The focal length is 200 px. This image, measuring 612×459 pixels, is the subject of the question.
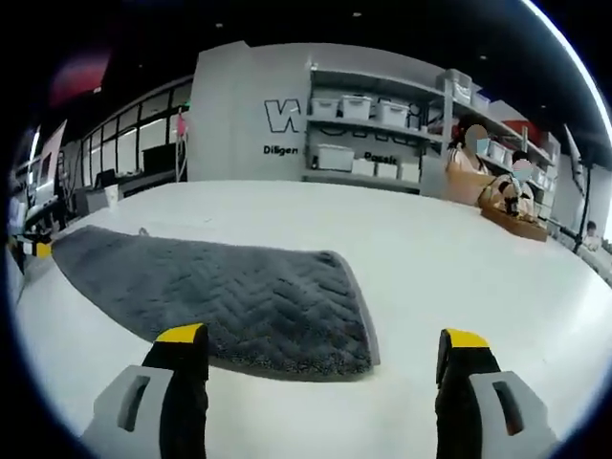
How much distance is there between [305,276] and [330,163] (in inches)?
82.18

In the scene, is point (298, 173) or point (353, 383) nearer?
point (353, 383)

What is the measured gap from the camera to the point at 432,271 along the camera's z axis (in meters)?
0.261

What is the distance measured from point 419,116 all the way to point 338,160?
4.678ft

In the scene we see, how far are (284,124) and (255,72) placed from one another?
930mm

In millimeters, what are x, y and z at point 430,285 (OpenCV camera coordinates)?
(146, 61, 228)

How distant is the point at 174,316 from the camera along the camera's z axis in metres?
0.134

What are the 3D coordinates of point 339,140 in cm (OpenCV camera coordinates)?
(28.2, -124.2, 234.5)

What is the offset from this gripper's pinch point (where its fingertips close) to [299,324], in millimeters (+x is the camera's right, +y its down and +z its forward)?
(-25, 12, 19)

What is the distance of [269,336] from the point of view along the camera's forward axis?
5.30 inches

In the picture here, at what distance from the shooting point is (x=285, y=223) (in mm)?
396

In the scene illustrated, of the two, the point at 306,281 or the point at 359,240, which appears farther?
the point at 359,240

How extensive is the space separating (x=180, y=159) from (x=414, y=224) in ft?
9.564

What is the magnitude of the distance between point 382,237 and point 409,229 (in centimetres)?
10.8

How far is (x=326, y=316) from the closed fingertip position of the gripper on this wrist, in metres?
0.029

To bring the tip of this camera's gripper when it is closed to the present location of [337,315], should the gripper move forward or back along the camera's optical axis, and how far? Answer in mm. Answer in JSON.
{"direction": "forward", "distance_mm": 29}

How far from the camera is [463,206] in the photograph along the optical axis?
0.859 metres

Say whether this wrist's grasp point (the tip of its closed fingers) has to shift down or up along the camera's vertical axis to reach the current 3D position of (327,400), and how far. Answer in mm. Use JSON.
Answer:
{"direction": "down", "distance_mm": 51}

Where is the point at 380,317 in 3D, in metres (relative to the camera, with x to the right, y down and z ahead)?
(0.060, 0.076, 0.177)

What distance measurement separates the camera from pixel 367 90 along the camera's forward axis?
2.019 metres

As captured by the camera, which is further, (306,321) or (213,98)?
(213,98)

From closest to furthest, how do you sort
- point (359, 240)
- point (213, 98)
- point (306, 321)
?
point (306, 321), point (359, 240), point (213, 98)

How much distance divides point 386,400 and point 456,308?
0.145 metres

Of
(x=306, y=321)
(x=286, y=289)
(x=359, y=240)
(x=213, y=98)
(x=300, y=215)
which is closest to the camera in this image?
(x=306, y=321)

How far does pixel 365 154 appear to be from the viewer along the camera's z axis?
2.405 m

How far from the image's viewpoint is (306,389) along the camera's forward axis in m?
0.108

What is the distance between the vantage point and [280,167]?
2521mm
